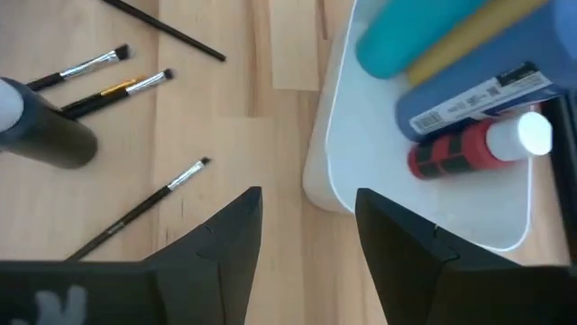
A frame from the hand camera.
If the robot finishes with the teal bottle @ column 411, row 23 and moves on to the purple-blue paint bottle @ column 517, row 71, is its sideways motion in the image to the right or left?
right
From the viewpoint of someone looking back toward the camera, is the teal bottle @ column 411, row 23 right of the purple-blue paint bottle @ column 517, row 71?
yes
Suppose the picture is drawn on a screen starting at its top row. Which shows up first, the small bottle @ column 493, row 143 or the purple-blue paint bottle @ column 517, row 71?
the purple-blue paint bottle
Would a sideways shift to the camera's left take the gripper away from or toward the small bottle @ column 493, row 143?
away from
